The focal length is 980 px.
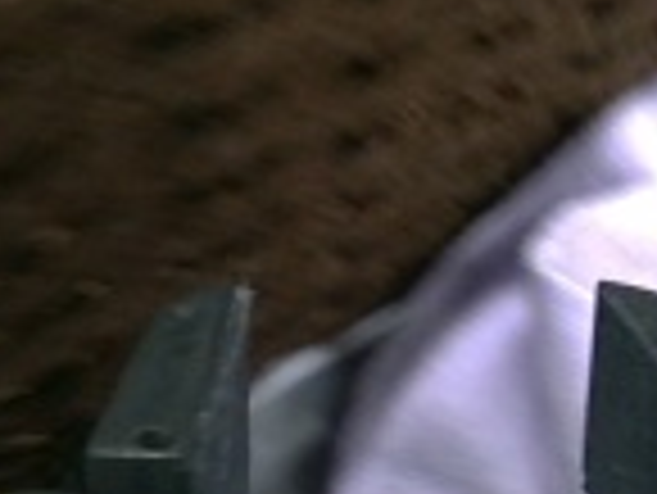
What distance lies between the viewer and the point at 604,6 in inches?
6.20

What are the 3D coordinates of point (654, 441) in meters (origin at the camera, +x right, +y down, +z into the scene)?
(0.028, 0.017, 0.085)

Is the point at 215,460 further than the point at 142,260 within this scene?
No

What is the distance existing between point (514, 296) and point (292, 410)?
42 mm

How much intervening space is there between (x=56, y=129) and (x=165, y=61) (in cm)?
1.3

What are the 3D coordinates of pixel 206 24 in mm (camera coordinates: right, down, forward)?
(-12, -22, 100)

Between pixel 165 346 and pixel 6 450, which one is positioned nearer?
pixel 165 346

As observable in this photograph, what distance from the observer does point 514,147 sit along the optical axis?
0.17 metres

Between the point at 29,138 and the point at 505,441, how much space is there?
87 mm

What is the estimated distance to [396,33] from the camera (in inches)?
4.86

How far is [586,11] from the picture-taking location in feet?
0.50

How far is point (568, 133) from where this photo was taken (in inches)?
7.04

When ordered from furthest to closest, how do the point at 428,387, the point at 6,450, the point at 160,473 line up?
the point at 428,387 > the point at 6,450 > the point at 160,473

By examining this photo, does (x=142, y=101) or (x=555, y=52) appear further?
(x=555, y=52)

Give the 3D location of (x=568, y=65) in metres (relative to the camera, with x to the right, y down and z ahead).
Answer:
(0.039, -0.029, 0.162)

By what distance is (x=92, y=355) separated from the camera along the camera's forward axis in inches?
4.85

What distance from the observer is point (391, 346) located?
16.5cm

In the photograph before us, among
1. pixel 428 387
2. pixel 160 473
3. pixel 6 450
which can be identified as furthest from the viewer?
pixel 428 387

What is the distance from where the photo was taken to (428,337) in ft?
0.52

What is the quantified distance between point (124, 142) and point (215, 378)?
3.2cm

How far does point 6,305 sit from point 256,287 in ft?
0.14

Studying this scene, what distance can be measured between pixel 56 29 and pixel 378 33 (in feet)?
0.15

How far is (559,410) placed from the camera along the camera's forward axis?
14.7cm
